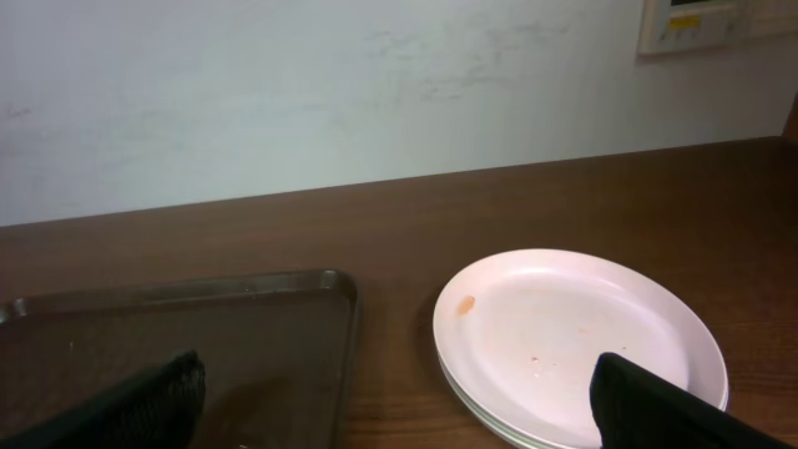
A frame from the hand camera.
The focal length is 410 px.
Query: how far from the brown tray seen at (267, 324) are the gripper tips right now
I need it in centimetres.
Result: 30.0 centimetres.
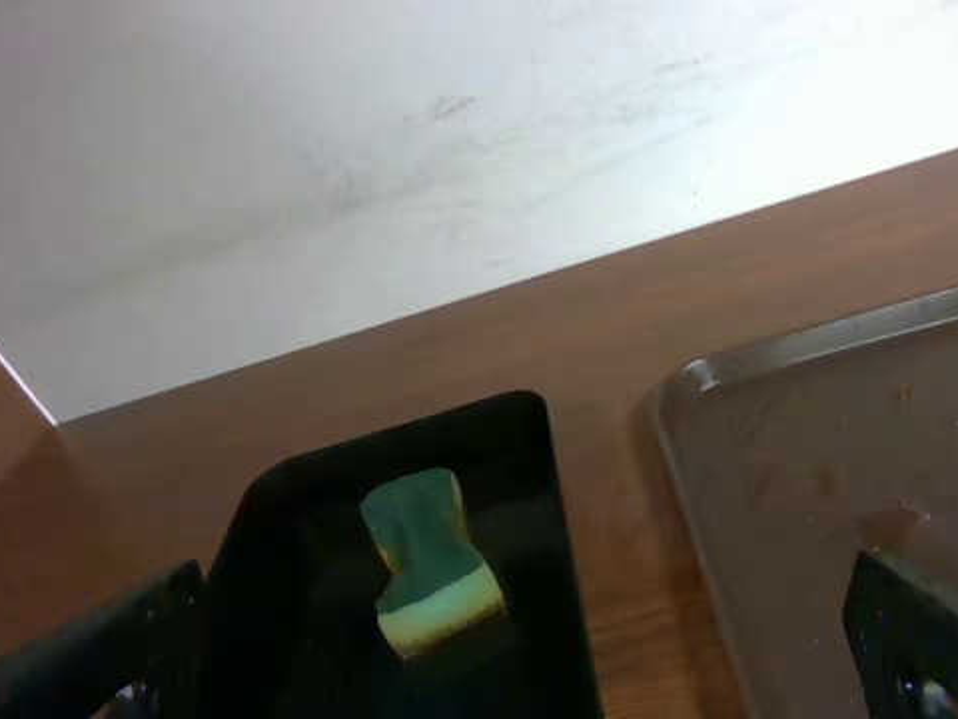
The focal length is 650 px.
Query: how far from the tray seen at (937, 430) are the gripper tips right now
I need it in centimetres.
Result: 28.3 centimetres.
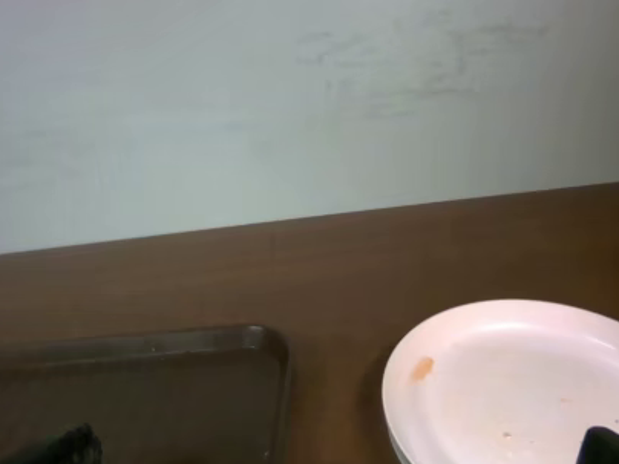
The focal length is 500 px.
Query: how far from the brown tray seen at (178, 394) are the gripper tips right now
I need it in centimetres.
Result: 29.9 centimetres.
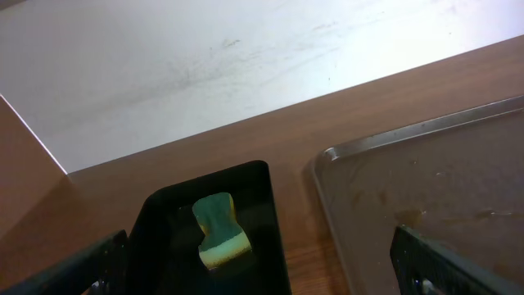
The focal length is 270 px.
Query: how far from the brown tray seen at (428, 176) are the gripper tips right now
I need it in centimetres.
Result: 28.3 centimetres.
